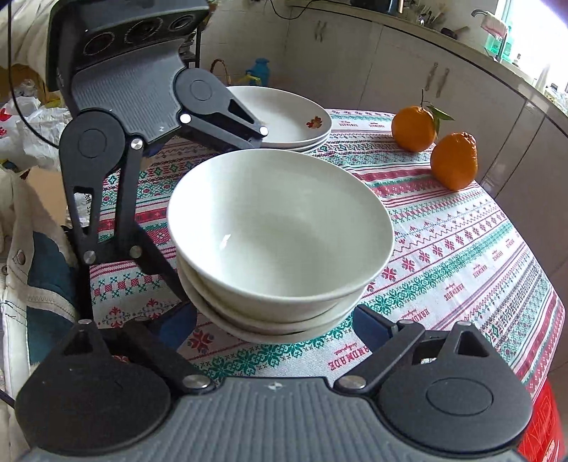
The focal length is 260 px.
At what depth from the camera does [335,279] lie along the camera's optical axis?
5.12 inches

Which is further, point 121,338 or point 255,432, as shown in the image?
point 121,338

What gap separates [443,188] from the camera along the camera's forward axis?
34.7 cm

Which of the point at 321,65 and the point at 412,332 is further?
the point at 321,65

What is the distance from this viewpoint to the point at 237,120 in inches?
7.20

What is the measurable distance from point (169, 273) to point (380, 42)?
136.2 cm

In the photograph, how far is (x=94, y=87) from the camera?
0.351 feet

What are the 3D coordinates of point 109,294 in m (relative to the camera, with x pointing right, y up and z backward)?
(-0.127, -0.038, -0.170)

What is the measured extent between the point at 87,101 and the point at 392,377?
18.6 cm

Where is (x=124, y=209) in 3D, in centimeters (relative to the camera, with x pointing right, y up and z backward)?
(-8.4, 1.9, -12.9)

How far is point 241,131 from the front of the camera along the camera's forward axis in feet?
0.632

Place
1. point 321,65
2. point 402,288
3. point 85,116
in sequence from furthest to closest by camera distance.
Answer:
point 321,65 > point 402,288 > point 85,116

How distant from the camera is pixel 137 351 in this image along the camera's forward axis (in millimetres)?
70

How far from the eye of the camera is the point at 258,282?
0.444ft

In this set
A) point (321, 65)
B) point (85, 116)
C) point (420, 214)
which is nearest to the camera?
point (85, 116)

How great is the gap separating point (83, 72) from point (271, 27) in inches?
75.32

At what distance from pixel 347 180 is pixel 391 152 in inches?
11.88

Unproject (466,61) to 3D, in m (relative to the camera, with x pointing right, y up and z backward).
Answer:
(0.717, 0.685, -0.612)

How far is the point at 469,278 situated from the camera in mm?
241

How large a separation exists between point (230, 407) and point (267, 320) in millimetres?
51

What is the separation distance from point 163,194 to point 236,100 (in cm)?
12.2

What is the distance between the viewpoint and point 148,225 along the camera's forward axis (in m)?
0.220

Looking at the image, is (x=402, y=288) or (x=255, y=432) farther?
(x=402, y=288)
